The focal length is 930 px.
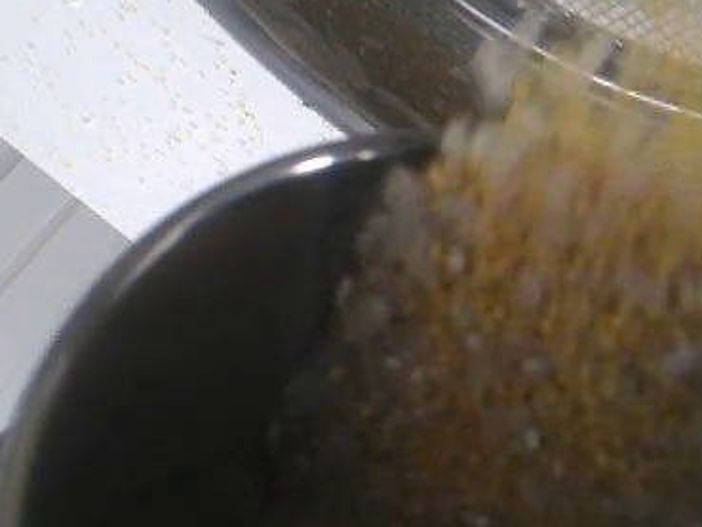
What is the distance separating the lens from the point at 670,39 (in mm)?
174

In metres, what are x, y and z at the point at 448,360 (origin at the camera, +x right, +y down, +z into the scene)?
(0.010, 0.009, 0.093)

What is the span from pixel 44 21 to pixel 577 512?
307mm

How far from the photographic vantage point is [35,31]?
350mm

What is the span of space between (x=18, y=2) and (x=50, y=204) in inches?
23.48

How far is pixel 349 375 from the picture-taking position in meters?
0.100

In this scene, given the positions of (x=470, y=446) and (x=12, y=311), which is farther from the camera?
(x=12, y=311)

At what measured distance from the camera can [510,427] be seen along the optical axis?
8.9 cm

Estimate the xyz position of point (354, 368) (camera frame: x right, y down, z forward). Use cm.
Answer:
(0.0, 1.1, 9.9)

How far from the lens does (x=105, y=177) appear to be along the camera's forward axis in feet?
1.436

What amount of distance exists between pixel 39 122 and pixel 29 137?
1.09 inches

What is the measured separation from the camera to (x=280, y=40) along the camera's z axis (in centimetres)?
17.1

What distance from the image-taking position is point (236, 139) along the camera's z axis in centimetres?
33.4

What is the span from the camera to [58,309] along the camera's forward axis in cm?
90.0

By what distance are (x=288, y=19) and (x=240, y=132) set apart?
0.512 ft

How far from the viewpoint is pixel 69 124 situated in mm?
410

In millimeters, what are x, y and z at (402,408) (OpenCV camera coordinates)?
(5, 14, 95)

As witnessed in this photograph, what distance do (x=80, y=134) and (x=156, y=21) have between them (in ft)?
0.424

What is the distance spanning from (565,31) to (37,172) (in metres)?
0.800
